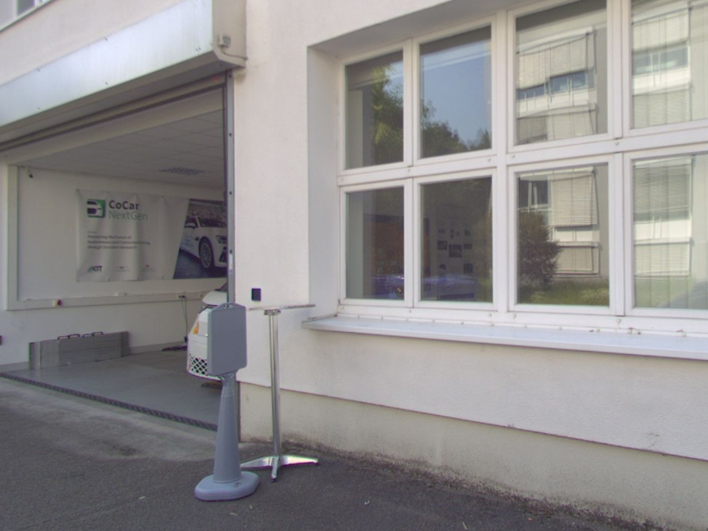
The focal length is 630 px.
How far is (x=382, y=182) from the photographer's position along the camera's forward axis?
4.80 metres

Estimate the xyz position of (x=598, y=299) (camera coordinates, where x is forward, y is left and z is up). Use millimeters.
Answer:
(3592, -1459, -200)

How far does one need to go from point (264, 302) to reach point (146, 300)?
23.2ft

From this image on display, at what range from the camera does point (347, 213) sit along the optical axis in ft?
17.0

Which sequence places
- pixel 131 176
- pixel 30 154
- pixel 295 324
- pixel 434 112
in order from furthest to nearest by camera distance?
pixel 131 176, pixel 30 154, pixel 434 112, pixel 295 324

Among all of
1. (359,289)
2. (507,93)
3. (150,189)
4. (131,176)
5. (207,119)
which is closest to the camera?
(507,93)

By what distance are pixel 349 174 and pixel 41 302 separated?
736 cm

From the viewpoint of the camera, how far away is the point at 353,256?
5305 millimetres

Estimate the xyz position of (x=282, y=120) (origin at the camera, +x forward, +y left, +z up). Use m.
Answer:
(5.14, 0.56, 1.13)

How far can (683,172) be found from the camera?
351cm

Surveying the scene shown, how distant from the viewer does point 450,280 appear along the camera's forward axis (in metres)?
7.73

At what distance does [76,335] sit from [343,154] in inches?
299

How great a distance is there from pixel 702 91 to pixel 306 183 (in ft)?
9.37

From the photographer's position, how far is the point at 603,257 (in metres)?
3.58

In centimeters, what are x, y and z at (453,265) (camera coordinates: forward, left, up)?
(768, -124, 0)

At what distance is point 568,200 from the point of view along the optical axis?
29.0 ft

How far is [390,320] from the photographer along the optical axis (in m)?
4.71

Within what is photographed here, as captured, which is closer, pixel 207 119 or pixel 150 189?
pixel 207 119

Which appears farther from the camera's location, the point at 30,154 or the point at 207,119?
the point at 30,154

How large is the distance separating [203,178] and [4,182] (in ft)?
9.34

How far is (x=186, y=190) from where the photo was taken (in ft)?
40.7

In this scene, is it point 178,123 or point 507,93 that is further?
point 178,123

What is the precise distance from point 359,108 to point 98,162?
5.67m
